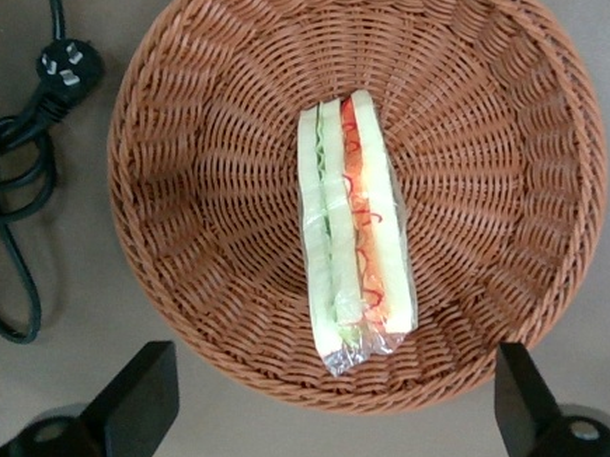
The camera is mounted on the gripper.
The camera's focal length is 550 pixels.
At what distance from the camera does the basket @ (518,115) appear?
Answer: 346 mm
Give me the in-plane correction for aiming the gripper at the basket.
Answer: right by 101 mm and up by 60 mm
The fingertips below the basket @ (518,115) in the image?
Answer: yes
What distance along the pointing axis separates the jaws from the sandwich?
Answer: 121 mm
